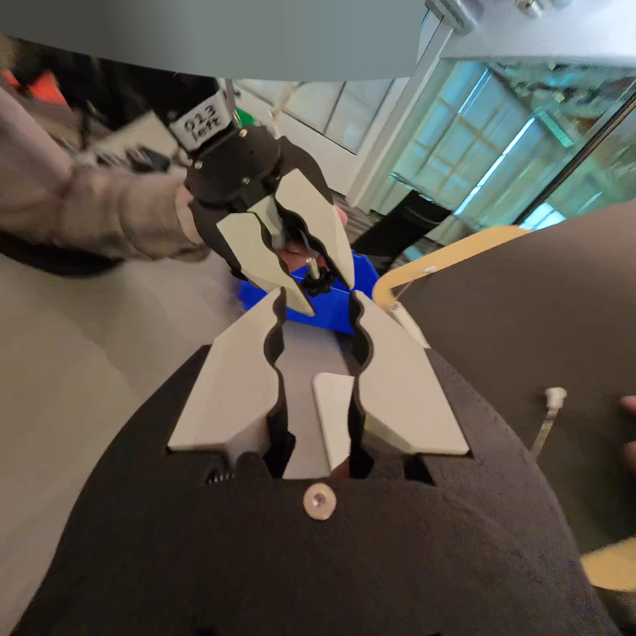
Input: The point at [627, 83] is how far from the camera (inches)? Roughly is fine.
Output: 116
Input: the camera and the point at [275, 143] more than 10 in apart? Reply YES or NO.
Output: NO
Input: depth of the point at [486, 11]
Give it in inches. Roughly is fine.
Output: 134
